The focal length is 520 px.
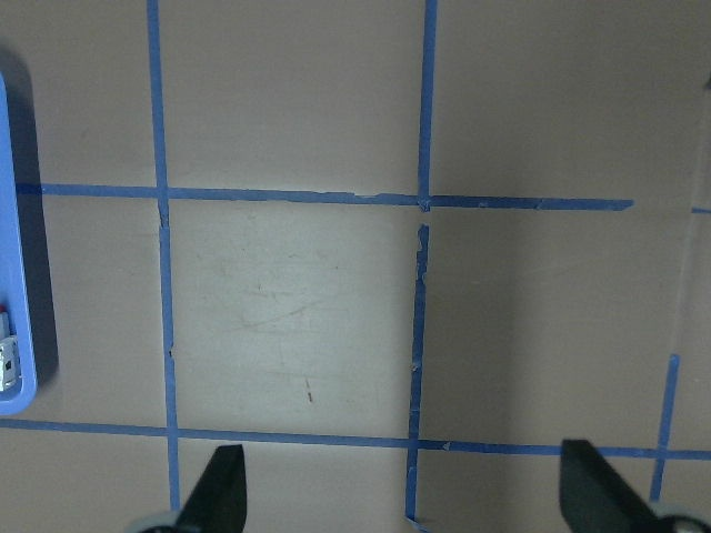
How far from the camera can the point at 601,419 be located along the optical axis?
0.496m

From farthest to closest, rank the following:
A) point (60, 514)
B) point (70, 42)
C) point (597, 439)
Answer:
1. point (60, 514)
2. point (597, 439)
3. point (70, 42)

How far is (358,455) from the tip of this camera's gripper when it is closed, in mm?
376

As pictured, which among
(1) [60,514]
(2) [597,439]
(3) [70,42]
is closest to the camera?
(3) [70,42]

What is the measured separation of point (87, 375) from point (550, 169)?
0.481 meters

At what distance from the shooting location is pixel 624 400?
491mm

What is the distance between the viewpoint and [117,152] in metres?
0.467

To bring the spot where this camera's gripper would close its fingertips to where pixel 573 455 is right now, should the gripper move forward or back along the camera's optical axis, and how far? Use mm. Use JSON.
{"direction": "back", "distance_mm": 25}

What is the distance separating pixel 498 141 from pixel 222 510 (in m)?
0.401

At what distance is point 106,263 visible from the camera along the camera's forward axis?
0.487m

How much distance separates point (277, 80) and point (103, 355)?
312mm

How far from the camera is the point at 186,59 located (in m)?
0.449

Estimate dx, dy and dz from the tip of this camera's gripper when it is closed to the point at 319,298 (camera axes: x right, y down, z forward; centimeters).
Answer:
(-4.9, -3.0, 32.4)

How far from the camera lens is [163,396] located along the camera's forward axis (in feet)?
1.672

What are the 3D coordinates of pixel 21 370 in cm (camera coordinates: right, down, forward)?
(-31.5, 9.5, 48.0)

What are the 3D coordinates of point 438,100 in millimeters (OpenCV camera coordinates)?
(69, -146, 447)

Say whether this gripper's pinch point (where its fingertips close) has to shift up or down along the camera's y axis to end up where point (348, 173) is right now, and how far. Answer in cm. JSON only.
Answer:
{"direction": "up", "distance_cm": 14.3}

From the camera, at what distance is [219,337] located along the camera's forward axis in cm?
49.6

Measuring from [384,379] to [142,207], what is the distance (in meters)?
0.279

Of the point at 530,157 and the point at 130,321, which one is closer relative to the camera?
the point at 530,157

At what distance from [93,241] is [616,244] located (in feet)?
1.577

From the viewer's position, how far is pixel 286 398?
0.505 m

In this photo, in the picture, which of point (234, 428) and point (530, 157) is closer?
point (530, 157)

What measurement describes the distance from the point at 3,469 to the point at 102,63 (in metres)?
0.422

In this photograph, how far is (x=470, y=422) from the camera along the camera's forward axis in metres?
0.502

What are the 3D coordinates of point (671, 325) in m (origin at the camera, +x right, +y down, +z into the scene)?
(0.290, 0.053, 0.476)

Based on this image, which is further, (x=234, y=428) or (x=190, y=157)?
(x=234, y=428)
